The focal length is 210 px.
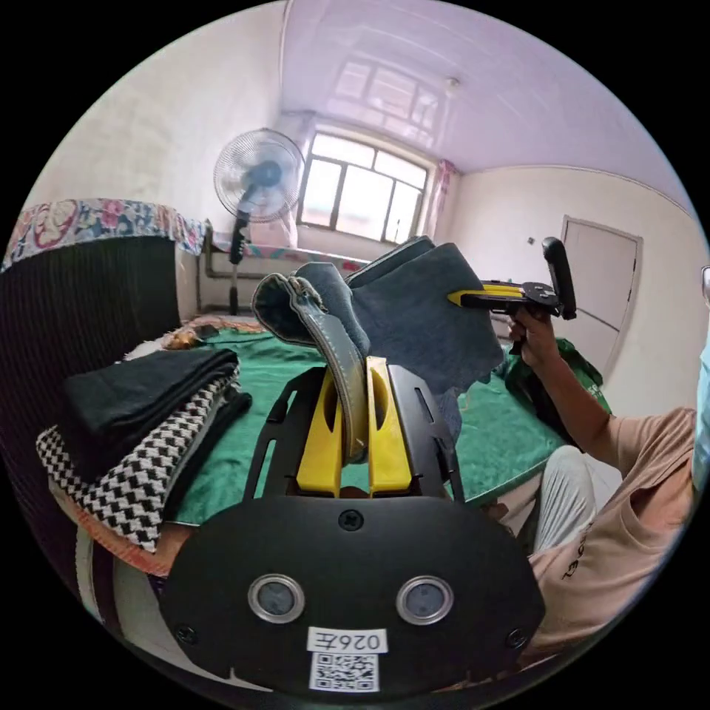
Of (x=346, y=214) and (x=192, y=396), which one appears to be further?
(x=346, y=214)

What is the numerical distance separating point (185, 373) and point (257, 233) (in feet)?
9.693

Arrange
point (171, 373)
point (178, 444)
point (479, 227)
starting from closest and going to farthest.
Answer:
1. point (178, 444)
2. point (171, 373)
3. point (479, 227)

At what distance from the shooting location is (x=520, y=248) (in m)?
3.050

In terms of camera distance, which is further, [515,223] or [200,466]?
[515,223]

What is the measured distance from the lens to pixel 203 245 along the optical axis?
138.3cm

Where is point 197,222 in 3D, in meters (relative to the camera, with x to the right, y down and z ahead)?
(-1.225, -1.055, 1.081)

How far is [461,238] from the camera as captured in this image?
14.231 ft

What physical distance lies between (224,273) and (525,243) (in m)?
4.992

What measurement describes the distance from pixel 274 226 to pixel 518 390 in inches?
135.67

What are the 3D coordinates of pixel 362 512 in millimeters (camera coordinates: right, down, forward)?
(1, 41, 49)

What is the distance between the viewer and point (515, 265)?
3.211m

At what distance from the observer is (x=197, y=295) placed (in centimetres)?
164.2

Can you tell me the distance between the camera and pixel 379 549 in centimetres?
4.0

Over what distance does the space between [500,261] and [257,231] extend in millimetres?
4602

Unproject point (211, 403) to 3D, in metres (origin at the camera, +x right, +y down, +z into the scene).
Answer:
(-0.380, 0.106, 0.454)

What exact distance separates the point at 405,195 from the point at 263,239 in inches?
144.39

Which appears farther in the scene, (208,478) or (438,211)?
(438,211)

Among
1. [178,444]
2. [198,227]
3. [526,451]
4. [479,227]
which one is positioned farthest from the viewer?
[479,227]

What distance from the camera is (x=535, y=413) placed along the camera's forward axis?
937 millimetres

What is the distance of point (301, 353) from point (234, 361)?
1.380 ft

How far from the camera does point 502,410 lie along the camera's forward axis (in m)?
0.913

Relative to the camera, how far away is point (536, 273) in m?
2.847
